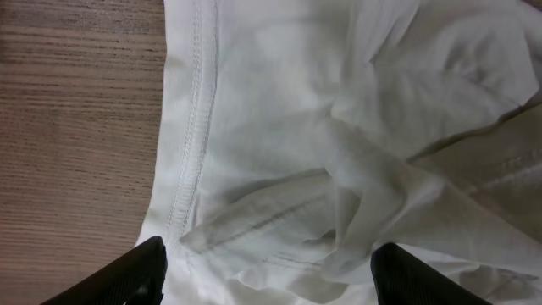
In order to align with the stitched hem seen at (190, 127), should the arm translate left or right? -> left
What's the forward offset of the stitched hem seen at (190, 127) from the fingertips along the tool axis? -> 1.4 in
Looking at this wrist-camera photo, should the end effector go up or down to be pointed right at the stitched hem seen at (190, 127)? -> up
